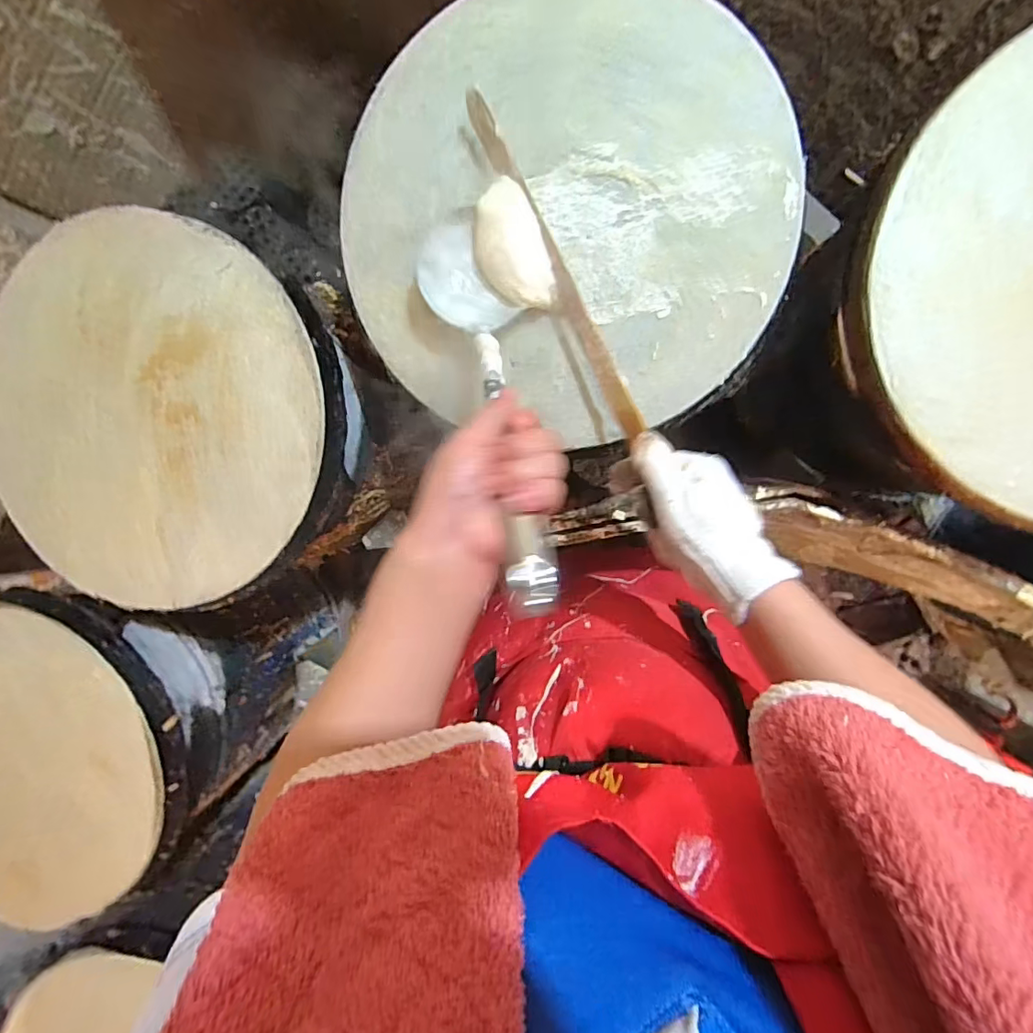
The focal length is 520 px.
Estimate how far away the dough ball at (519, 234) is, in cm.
42.8
